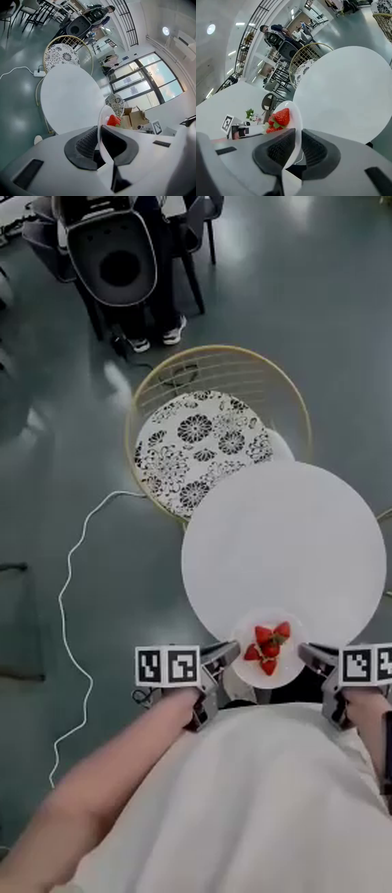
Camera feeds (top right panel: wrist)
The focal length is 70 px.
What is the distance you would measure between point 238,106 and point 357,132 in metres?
3.43

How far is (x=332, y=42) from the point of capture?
58.44 inches

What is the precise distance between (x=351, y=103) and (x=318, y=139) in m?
0.17

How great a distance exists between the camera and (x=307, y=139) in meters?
0.09

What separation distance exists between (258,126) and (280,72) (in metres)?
3.05

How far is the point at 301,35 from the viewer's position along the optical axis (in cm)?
129.8

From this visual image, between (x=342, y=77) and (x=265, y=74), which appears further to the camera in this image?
(x=265, y=74)

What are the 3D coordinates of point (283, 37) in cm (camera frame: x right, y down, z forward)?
(-22.4, -117.5, 104.5)

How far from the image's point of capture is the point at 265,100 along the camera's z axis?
6.970 feet

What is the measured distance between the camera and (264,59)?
13.742ft

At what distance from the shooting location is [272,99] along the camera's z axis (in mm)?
2216

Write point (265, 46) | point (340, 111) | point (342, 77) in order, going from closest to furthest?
point (340, 111)
point (342, 77)
point (265, 46)

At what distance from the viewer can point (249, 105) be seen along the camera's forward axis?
2761 mm

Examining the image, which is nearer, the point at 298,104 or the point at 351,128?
the point at 351,128

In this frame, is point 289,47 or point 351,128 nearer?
point 351,128

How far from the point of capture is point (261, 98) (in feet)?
11.04

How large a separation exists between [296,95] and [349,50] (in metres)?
0.40

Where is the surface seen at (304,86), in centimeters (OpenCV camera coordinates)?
(6.6, -7.5, 41.9)

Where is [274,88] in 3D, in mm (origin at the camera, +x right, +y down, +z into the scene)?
(-660, -316, 2309)

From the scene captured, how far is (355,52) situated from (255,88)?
161.87 inches

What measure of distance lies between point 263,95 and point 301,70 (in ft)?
10.82

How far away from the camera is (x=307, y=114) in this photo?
11.77 inches

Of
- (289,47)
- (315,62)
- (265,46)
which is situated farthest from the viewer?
(265,46)
